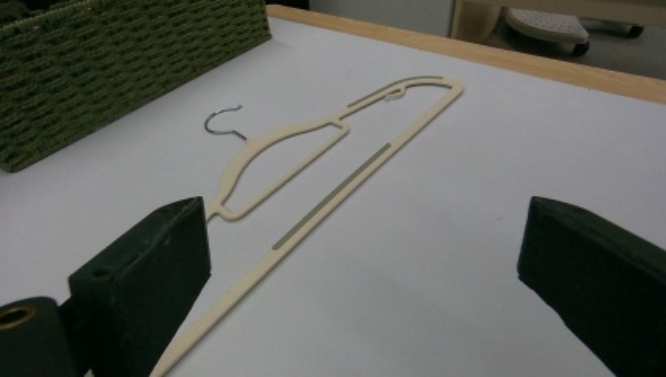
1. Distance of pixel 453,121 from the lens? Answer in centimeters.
Depth: 33.9 cm.
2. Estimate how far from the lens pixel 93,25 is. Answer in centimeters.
The depth is 34.8 cm.
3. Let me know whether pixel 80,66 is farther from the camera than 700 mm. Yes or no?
No.
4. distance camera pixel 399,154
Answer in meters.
Roughly 0.312 m from the viewpoint.
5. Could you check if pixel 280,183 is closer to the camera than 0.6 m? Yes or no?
Yes.
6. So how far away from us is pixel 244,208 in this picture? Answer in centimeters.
Looks like 28.2 cm.
